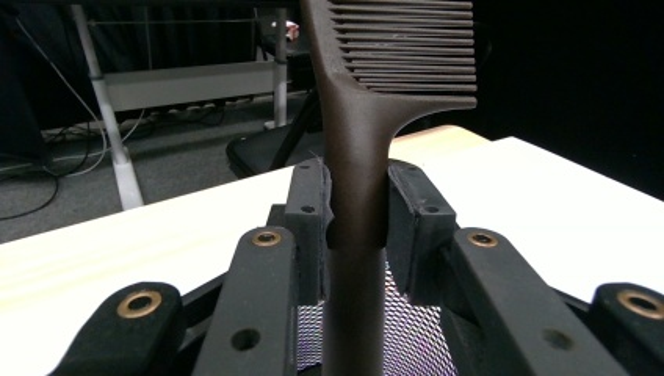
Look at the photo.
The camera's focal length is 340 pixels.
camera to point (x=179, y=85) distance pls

141.7 cm

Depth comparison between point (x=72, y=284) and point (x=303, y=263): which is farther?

point (x=72, y=284)

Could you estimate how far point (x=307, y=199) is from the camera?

8.5 cm

